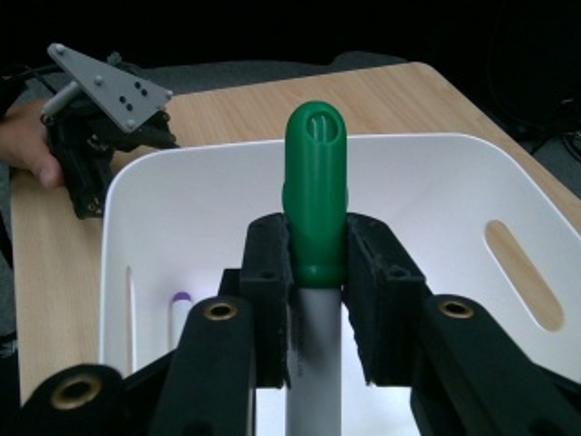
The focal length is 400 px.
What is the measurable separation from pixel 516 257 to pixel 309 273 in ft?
1.281

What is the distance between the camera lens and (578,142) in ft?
5.603

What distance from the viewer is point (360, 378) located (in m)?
0.305

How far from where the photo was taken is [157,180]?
232 mm

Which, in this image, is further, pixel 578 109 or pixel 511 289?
pixel 578 109

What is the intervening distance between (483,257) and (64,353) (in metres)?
0.320

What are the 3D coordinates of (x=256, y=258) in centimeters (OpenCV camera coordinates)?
(-0.7, 0.8, 8.0)

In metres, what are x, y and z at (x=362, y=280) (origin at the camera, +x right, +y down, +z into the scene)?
(0.015, 0.013, 0.084)

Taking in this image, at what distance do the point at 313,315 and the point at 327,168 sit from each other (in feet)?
0.117

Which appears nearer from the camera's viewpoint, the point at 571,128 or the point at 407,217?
the point at 407,217

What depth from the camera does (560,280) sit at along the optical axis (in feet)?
0.788

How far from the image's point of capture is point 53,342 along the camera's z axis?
29.1cm

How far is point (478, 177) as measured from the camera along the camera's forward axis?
0.288m

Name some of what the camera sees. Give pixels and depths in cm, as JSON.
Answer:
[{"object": "purple cap", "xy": [182, 297], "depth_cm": 30.8}, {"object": "white bin", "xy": [443, 182], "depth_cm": 30.5}, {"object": "green-capped marker", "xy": [315, 191], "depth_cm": 9.7}]

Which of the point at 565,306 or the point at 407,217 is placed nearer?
the point at 565,306

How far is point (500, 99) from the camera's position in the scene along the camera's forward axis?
1.535 metres

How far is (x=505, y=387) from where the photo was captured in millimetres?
52

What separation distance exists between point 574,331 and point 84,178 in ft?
1.126
